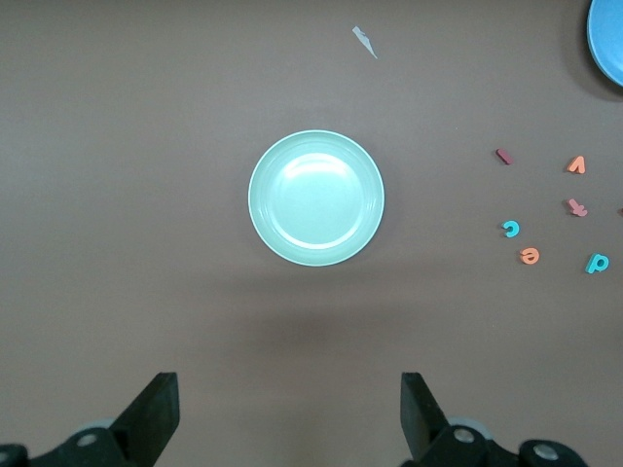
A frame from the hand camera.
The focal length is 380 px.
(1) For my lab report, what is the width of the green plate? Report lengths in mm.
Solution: 197 mm
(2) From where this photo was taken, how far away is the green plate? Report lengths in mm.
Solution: 564 mm
